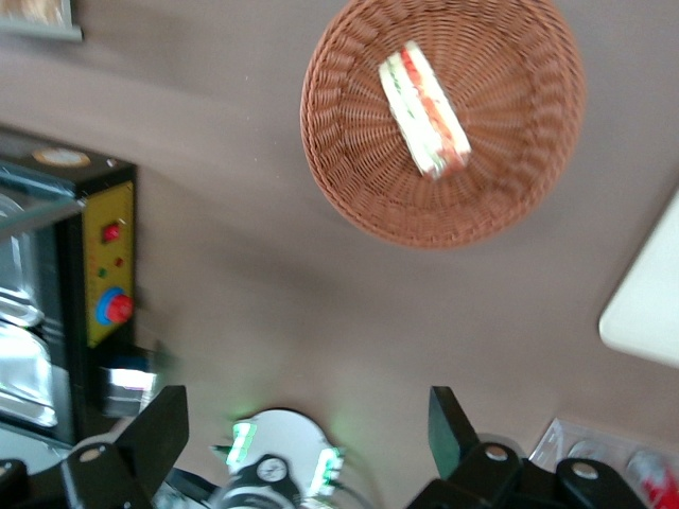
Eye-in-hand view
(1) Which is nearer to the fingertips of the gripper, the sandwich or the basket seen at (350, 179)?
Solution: sandwich
